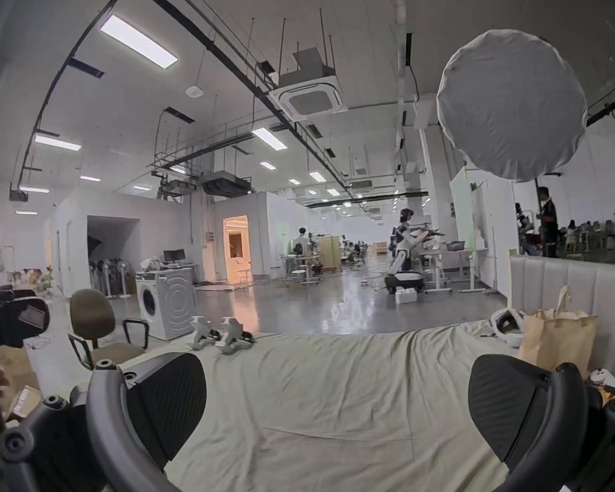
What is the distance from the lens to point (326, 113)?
3.636 metres

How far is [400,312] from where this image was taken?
300.0cm

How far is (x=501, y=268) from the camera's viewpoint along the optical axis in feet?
8.359

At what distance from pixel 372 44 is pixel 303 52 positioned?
146.0 cm

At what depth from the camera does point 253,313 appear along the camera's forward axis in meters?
3.912

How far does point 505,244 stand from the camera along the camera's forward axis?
236.4cm

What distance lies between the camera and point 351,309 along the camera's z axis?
351.6 centimetres

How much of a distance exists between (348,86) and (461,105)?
5.536 meters

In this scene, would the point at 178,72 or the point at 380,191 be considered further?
the point at 380,191

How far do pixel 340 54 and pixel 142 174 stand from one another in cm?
691.1

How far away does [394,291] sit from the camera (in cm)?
393.9

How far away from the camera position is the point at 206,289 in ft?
21.324

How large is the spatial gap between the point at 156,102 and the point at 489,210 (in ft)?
25.357

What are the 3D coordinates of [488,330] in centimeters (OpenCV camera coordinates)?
(85.3, 41.1, 87.0)

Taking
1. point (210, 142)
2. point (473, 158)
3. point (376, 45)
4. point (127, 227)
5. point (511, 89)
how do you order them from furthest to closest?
1. point (210, 142)
2. point (127, 227)
3. point (376, 45)
4. point (473, 158)
5. point (511, 89)

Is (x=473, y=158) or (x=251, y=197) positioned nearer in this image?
(x=473, y=158)

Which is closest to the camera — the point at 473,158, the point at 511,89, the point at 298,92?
the point at 511,89

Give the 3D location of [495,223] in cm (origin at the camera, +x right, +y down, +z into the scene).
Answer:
(265.7, -33.5, 266.1)

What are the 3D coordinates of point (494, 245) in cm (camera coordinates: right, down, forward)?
(274.1, -0.7, 278.3)

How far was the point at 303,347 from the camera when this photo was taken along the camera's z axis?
1.116 meters

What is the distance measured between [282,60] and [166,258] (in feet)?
20.258

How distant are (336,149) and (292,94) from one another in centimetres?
479.2

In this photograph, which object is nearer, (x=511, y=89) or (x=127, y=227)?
(x=511, y=89)
